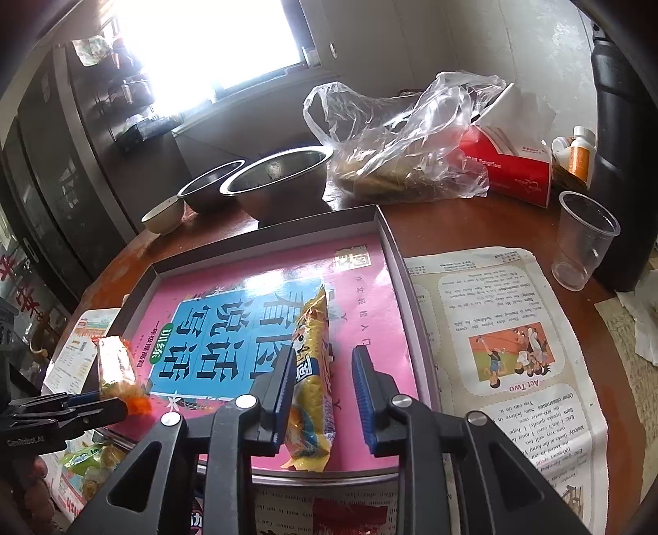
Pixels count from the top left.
### Of the two, the yellow printed snack bar near <313, 371> and the shallow tray near <392, 248>, which is closest to the camera?
the yellow printed snack bar

### Find which of the spot at <203, 100> and the spot at <256, 370> lies farther from the camera.
the spot at <203, 100>

### Please report the distance between the lens and the spot at <256, 411>.
7.3 centimetres

### the spot at <239, 95> further from lens than the spot at <363, 108>
Reply YES or NO.
YES

### How far is the yellow printed snack bar near <313, 371> to the shallow tray near <392, 248>?
11.9 centimetres

### From this vantage point, how far off is the spot at <467, 328>?
16.0 centimetres

### How far is the spot at <256, 370> to the spot at <239, 95>?
130.9 centimetres

